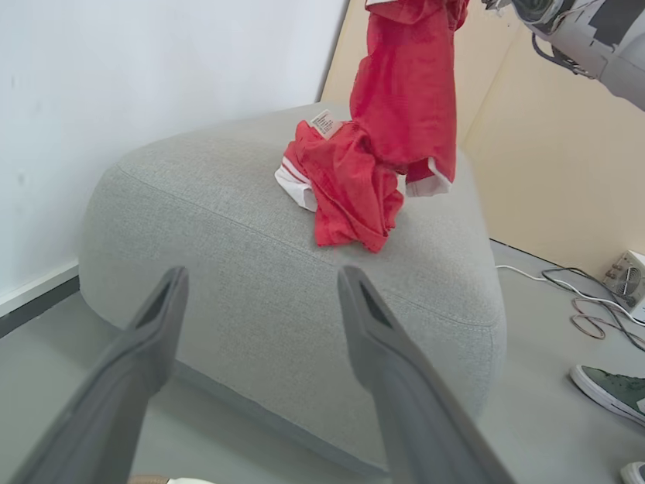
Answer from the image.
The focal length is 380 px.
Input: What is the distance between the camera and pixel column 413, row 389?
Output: About 8.0 cm from the camera.
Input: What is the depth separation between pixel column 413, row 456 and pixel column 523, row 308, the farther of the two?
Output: Just about 114.5 cm.
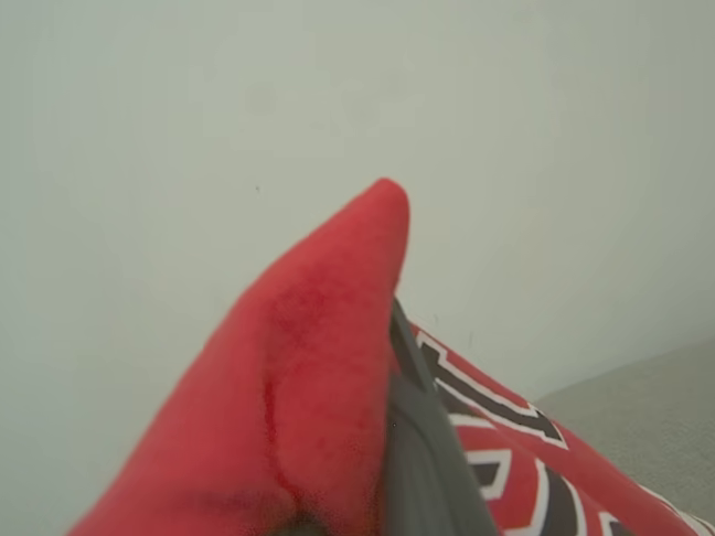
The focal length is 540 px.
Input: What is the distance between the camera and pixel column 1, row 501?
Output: About 70.2 cm from the camera.
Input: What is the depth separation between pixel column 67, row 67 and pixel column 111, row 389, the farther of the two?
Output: Just about 9.3 cm.
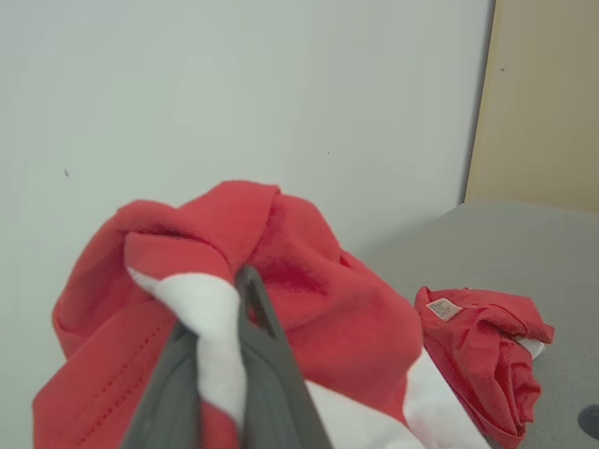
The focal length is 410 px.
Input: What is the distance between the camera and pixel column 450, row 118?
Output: About 136.1 cm from the camera.
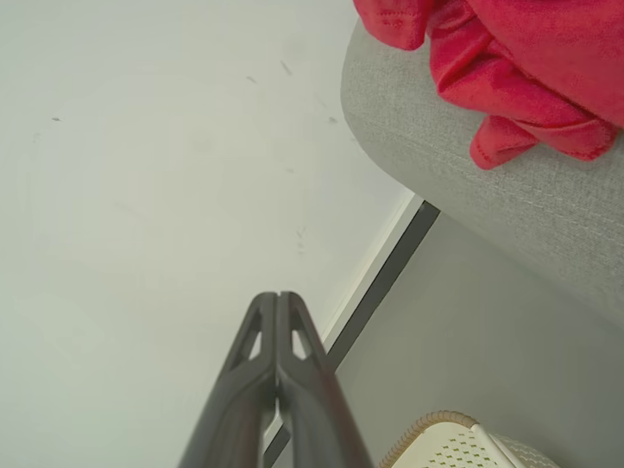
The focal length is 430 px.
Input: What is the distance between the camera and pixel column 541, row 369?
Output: About 47.9 cm from the camera.
